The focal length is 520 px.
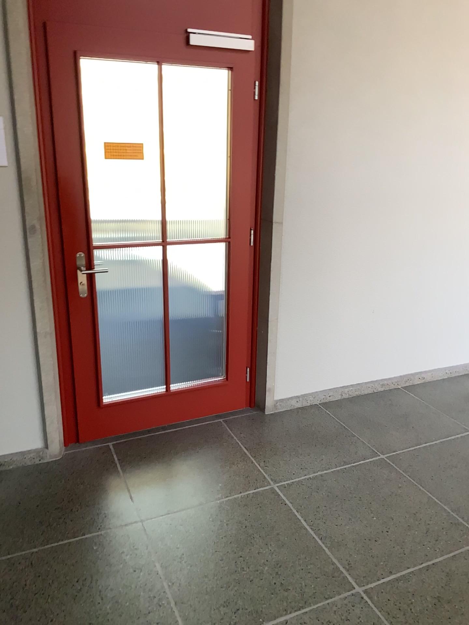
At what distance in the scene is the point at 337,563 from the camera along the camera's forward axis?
2.10m

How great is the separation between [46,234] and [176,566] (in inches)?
63.3

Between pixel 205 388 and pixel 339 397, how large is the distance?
0.95 m

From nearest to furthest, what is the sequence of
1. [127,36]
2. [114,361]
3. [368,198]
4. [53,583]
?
[53,583] → [127,36] → [114,361] → [368,198]

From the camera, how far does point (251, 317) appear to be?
313 centimetres

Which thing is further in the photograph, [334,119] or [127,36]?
[334,119]

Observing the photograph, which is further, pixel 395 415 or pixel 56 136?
pixel 395 415

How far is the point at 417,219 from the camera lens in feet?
11.1

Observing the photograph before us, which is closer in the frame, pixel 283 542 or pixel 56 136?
pixel 283 542

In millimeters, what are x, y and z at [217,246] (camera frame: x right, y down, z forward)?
(-90, -331, 2920)

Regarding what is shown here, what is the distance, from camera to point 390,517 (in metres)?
2.37

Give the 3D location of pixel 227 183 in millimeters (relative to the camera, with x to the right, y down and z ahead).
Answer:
(-35, -670, 2846)

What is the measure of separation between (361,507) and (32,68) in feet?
8.17

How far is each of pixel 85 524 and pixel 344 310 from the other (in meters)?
1.97

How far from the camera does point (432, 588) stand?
200 cm

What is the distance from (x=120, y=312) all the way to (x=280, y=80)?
1490mm

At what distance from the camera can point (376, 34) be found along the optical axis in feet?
9.51

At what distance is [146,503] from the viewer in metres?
2.43

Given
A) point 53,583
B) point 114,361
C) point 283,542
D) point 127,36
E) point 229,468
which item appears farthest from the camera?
point 114,361

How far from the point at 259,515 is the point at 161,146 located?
184 cm

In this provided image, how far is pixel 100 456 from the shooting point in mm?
2779

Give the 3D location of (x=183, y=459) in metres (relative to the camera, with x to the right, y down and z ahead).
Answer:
(-0.27, 0.82, 2.79)

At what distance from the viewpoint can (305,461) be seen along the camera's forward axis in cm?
279
